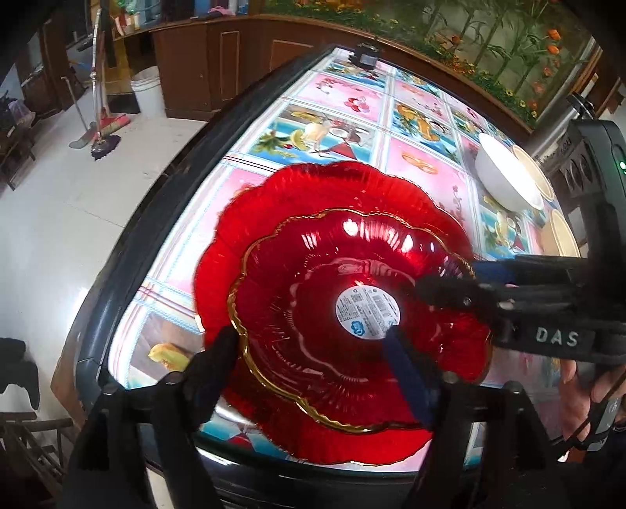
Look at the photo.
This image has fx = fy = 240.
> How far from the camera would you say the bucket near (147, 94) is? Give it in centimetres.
104 centimetres
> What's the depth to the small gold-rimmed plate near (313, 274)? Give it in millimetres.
159 millimetres
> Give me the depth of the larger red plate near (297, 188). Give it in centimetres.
16 centimetres
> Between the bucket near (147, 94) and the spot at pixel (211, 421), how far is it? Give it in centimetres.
189 centimetres
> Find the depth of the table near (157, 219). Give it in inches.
7 inches
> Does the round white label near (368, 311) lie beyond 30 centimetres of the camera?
No
